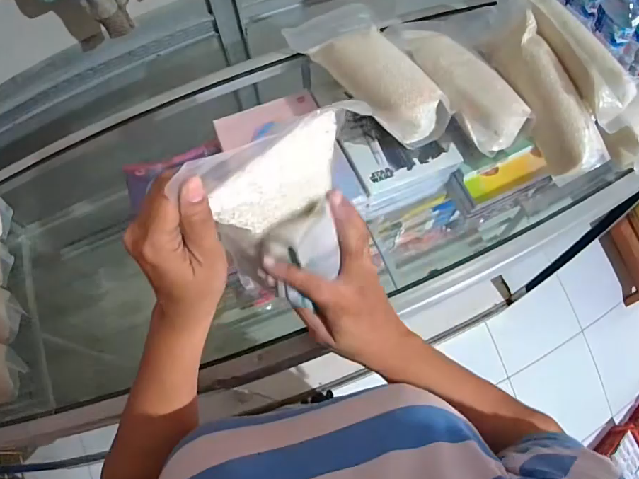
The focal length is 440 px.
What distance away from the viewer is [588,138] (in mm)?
457

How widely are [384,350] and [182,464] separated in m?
0.210

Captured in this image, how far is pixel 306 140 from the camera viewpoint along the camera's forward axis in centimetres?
32.5

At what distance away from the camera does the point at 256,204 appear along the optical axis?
12.59 inches

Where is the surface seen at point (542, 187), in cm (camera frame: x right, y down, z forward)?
(38.3, -8.4, 66.5)

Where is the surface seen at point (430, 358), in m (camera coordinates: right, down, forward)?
(0.117, 0.119, 0.425)

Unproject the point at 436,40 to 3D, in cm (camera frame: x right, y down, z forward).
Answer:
(18.1, -28.1, 57.0)

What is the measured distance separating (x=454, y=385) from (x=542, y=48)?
413 mm

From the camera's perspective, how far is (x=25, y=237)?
2.218 ft

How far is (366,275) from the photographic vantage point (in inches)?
15.39

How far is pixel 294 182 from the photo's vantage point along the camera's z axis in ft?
1.083

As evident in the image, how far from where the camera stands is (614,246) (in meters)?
1.503

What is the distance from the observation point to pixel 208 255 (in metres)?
0.299

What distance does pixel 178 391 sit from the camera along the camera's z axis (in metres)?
0.353

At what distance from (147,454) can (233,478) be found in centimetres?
13.0
